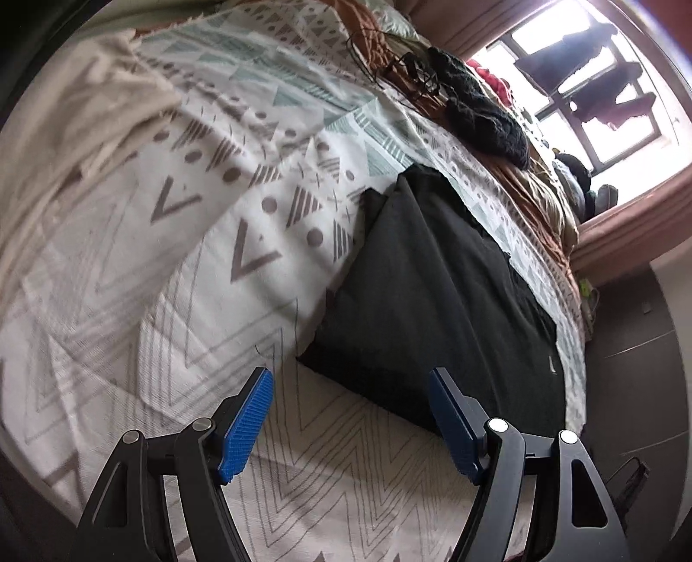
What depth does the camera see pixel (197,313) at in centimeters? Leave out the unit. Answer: 13.7
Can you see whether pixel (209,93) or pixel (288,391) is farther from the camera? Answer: pixel (209,93)
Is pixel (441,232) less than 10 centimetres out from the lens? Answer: No
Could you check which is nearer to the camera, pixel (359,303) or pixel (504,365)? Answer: pixel (359,303)
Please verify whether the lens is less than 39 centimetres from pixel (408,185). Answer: Yes
